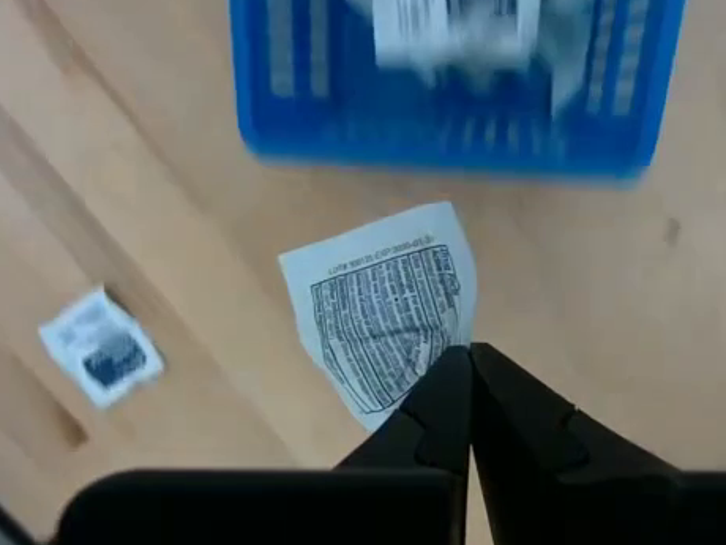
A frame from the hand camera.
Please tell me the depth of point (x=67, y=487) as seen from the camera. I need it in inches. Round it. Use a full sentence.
Point (x=67, y=487) has a depth from the camera of 12 inches.
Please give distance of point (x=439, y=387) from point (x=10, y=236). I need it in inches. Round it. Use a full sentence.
The Euclidean distance from point (x=439, y=387) to point (x=10, y=236) measures 10 inches.
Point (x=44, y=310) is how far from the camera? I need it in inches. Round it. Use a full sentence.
Looking through the camera, point (x=44, y=310) is about 10 inches away.
